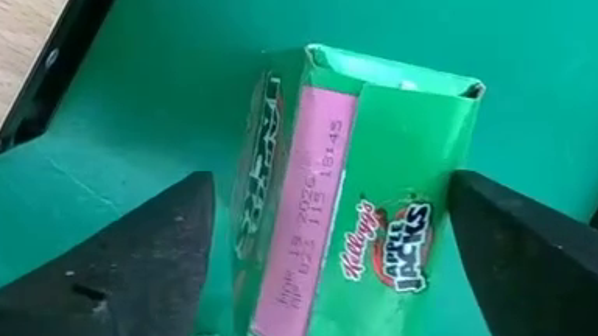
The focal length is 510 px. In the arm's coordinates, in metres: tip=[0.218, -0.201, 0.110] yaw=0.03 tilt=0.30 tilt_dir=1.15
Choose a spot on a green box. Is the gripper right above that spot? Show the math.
Green box: at (354, 234)
Going straight down, the gripper lands at: (345, 199)
Gap right in the image ≈ 0.000 m
Gap up in the image ≈ -0.006 m
Image right, in the arm's axes = (cos(yaw), sin(yaw)) = (cos(0.03), sin(0.03)) = (1.000, 0.030)
Image up, in the arm's axes = (-sin(yaw), cos(yaw)) = (-0.030, 1.000)
Move = gap right × image right + gap up × image up = 0.000 × (1.000, 0.030) + (-0.006) × (-0.030, 1.000) = (0.000, -0.006) m
Goal = tip + move = (0.218, -0.201) + (0.000, -0.006) = (0.218, -0.207) m
Length of the move = √(0.000² + (-0.006)²) = 0.006 m
Lined up (within 0.02 m)? 0.006 < 0.02, so yes
